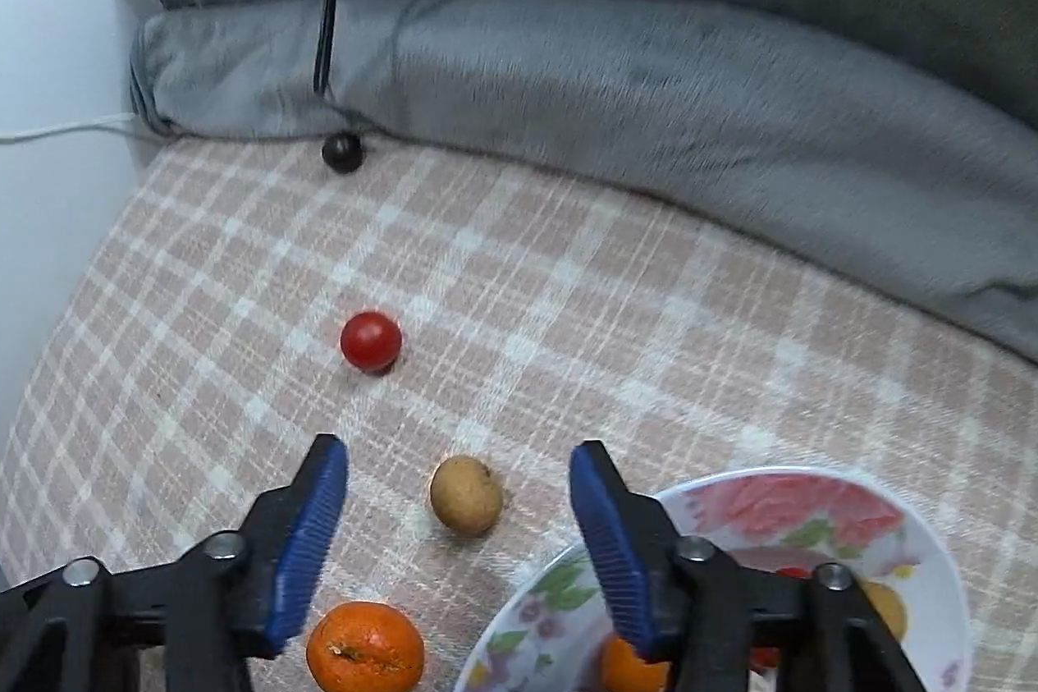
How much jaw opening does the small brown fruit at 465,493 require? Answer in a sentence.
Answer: The width of the small brown fruit at 465,493 is 2.9 cm.
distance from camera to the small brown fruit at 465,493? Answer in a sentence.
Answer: The camera is separated from the small brown fruit at 465,493 by 16.0 cm.
